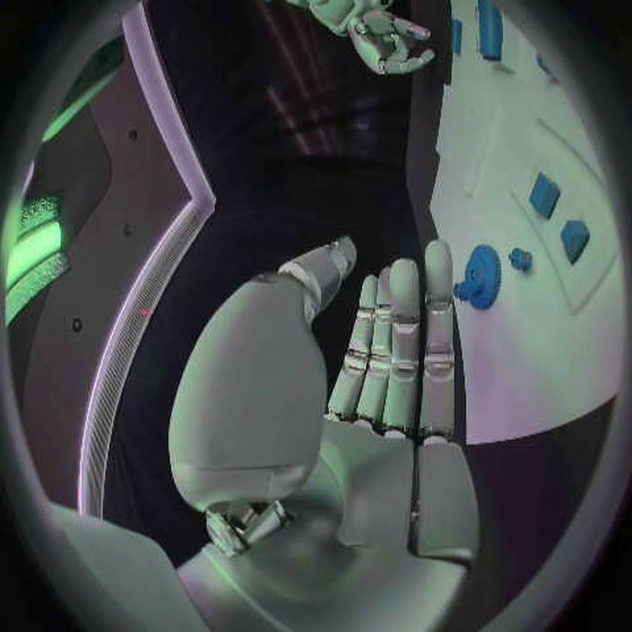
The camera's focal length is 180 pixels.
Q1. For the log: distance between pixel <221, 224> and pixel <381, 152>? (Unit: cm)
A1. It comes to 133.4 cm.

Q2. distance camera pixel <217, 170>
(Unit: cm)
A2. I'd say 130.0 cm.

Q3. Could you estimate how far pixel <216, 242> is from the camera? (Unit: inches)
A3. The camera is 47.5 in from pixel <216, 242>.

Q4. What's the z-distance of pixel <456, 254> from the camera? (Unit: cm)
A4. Estimated at 22.8 cm.

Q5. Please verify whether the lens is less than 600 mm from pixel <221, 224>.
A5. Nope

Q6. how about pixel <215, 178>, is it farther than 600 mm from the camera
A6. Yep

